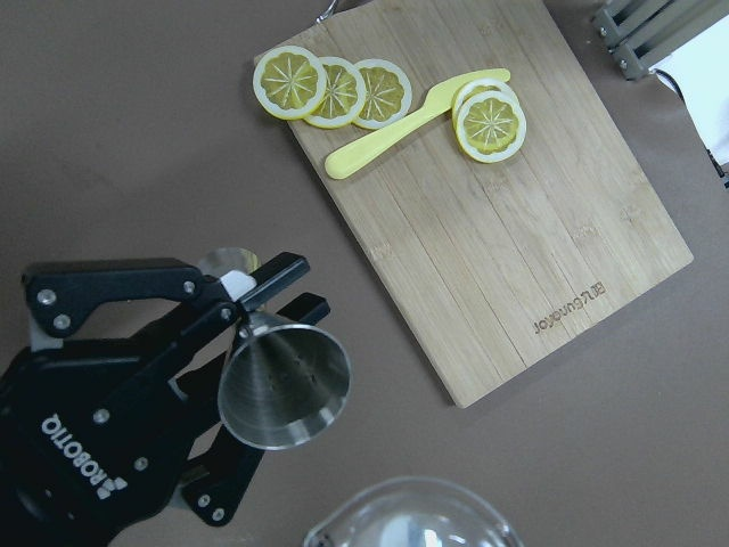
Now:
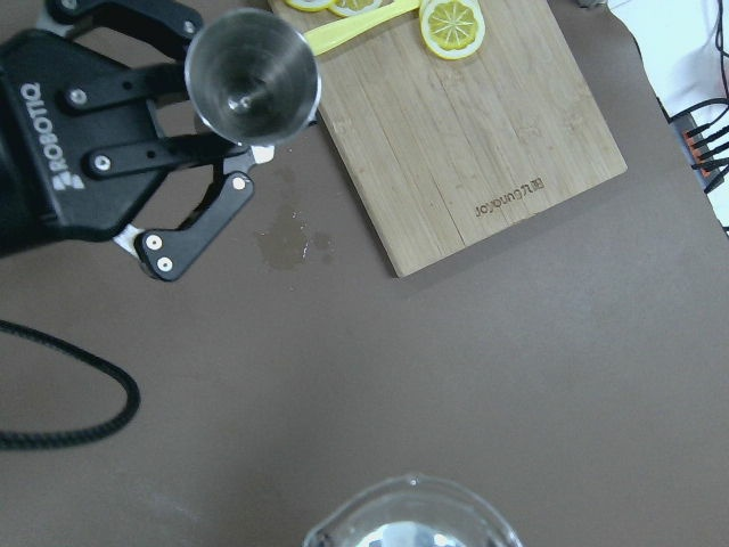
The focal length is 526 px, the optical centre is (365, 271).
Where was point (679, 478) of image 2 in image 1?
out of view
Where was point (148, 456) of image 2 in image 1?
out of view
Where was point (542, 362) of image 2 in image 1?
[618, 478]
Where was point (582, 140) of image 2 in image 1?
[643, 234]
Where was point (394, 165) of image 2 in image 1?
[441, 288]
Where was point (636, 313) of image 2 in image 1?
[713, 412]
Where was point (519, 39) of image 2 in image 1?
[564, 128]
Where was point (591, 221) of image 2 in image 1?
[658, 317]
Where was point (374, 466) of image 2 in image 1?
out of view
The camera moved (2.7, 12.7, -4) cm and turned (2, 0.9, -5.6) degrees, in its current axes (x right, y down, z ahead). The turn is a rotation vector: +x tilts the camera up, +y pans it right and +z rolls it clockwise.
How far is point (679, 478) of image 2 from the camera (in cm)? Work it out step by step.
Match in image 1: out of view, so can't triangulate
Depth: about 48.9 cm
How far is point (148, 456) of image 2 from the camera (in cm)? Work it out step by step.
Match in image 1: out of view, so can't triangulate
Depth: about 43.8 cm
